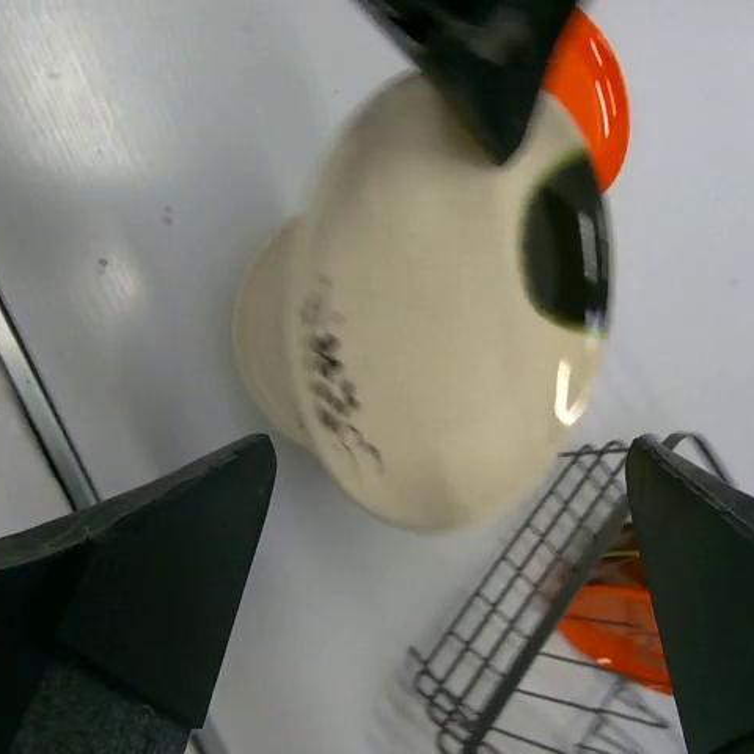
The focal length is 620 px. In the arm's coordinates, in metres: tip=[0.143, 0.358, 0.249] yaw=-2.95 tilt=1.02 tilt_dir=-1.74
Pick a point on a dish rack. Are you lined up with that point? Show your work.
Dish rack: at (505, 687)
Spot straight below the gripper: (339, 434)
Gap right in the picture ≈ 0.110 m
Gap up in the picture ≈ -0.137 m
Picture right, in the arm's axes = (cos(yaw), sin(yaw)) = (cos(-2.95), sin(-2.95)) = (-0.982, -0.190)
Picture up, in the arm's axes = (-sin(yaw), cos(yaw)) = (0.190, -0.982)
Move = gap right × picture right + gap up × picture up = 0.110 × (-0.982, -0.190) + (-0.137) × (0.190, -0.982) = (-0.134, 0.114) m
New position = tip + move = (0.143, 0.358) + (-0.134, 0.114) = (0.009, 0.472) m
Distance to move = √((-0.134)² + 0.114²) = 0.176 m
Lined up (within 0.02 m)? 0.176 ≥ 0.02, so no
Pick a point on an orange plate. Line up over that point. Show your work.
Orange plate: at (585, 77)
Spot straight below the gripper: (339, 434)
Gap right in the picture ≈ 0.234 m
Gap up in the picture ≈ 0.264 m
Picture right, in the arm's axes = (cos(yaw), sin(yaw)) = (cos(-2.95), sin(-2.95)) = (-0.982, -0.190)
Picture up, in the arm's axes = (-sin(yaw), cos(yaw)) = (0.190, -0.982)
Move = gap right × picture right + gap up × picture up = 0.234 × (-0.982, -0.190) + 0.264 × (0.190, -0.982) = (-0.180, -0.304) m
New position = tip + move = (0.143, 0.358) + (-0.180, -0.304) = (-0.037, 0.054) m
Distance to move = √((-0.180)² + (-0.304)²) = 0.353 m
Lined up to begin with (within 0.02 m)? 0.353 ≥ 0.02, so no
